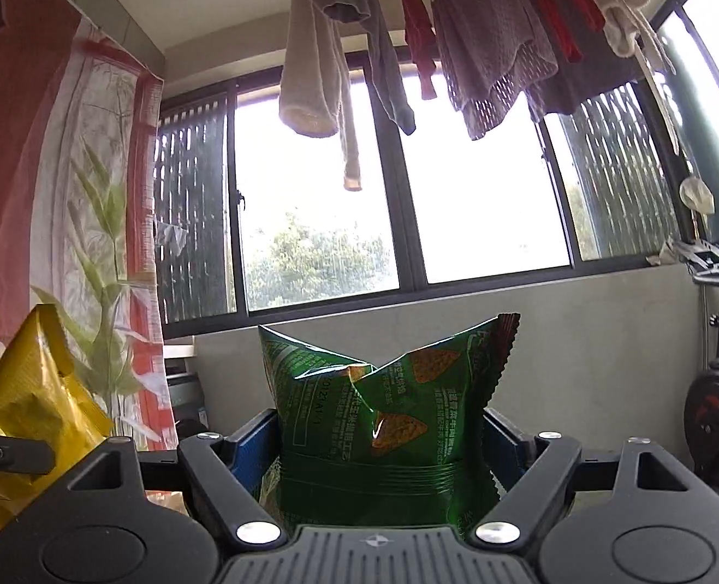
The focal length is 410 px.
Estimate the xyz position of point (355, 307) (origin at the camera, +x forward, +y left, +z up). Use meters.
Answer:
(1.638, 0.015, -0.062)

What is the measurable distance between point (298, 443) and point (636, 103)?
256.5 cm

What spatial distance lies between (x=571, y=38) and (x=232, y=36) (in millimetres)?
1615

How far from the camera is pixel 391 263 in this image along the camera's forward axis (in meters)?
1.695

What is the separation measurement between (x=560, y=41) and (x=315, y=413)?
1.174 m

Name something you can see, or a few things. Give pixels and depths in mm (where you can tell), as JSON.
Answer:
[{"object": "green chip bag", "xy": [386, 425], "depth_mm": 109}, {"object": "window", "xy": [479, 185]}]

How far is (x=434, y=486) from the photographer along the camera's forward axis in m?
0.103

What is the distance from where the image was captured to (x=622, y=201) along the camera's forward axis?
1710 mm

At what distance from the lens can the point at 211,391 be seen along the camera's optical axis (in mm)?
1523

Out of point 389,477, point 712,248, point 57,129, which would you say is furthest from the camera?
point 712,248

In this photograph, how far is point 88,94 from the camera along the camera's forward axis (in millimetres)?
697

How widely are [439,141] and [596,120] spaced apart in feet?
3.071

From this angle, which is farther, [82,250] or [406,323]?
[406,323]

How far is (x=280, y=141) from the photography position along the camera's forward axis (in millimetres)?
1794

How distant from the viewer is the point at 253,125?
181.8cm

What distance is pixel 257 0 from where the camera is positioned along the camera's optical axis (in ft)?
5.010

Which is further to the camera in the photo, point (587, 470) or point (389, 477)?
point (389, 477)

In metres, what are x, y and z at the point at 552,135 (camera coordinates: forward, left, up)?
(1.728, -0.923, 0.777)
